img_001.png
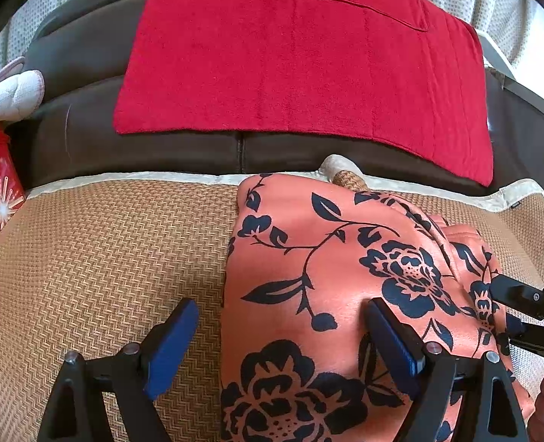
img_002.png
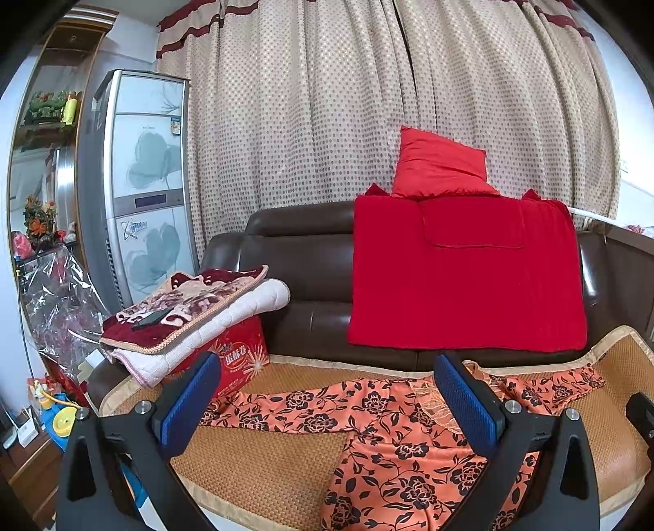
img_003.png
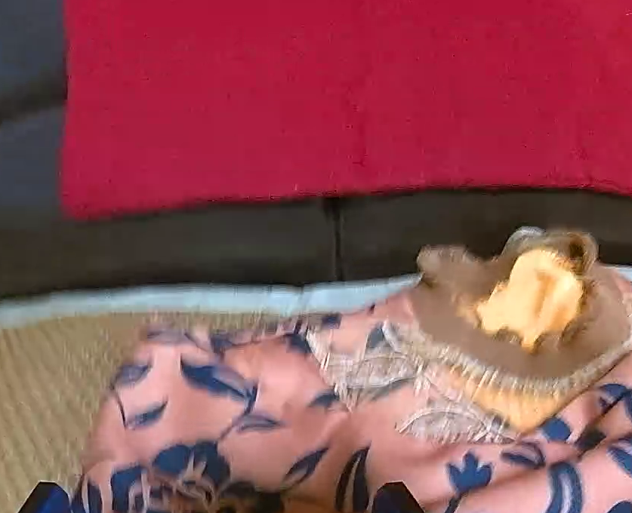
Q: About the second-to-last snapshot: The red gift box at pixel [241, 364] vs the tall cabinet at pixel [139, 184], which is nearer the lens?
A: the red gift box
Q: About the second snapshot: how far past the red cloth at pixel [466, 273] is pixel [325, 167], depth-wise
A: approximately 0.332 m
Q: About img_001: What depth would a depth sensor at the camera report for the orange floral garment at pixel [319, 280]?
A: approximately 0.134 m
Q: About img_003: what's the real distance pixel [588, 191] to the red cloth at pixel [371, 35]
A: approximately 0.231 m
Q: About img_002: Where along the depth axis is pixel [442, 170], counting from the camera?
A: approximately 0.829 m
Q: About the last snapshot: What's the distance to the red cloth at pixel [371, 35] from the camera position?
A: approximately 0.369 m
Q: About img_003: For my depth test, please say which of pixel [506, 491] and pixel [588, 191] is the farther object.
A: pixel [588, 191]
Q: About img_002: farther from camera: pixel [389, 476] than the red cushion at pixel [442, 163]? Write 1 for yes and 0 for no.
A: 0
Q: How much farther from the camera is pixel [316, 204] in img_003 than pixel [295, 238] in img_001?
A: 0.205 m
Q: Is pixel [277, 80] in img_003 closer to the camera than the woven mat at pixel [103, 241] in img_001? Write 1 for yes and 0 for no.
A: 0
